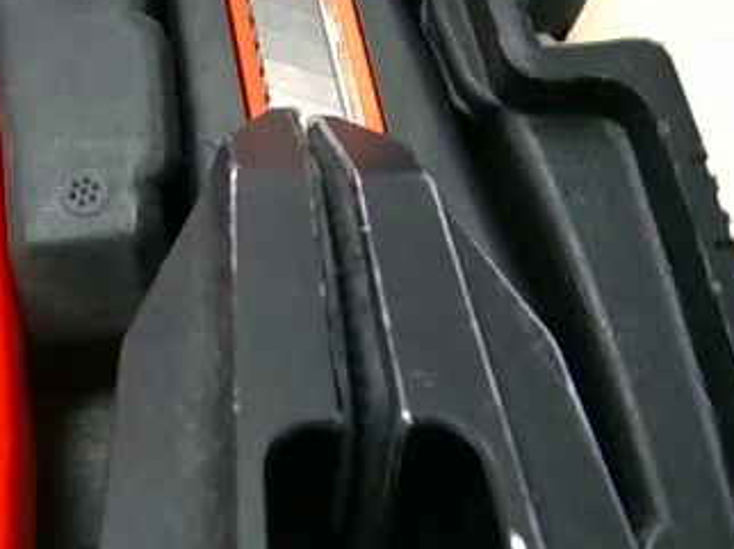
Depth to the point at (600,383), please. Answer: About 95 millimetres.
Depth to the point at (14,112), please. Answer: About 101 millimetres.
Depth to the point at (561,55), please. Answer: About 102 millimetres.
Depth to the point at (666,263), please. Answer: About 99 millimetres.
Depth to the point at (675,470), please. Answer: About 91 millimetres.
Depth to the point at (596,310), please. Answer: About 96 millimetres.
